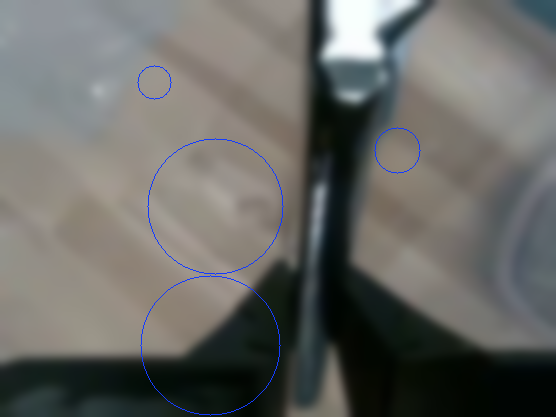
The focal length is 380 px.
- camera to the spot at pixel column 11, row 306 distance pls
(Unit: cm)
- 25.0 cm
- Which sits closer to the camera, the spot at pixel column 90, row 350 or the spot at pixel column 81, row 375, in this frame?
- the spot at pixel column 81, row 375
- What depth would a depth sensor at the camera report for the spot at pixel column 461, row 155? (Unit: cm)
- 21.7 cm
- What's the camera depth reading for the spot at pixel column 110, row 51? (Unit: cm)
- 23.3 cm
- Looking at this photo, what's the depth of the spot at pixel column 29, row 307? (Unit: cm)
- 24.9 cm
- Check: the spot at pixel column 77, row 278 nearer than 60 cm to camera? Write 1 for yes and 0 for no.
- 1
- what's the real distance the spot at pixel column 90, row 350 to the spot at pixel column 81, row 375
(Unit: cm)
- 25.1 cm
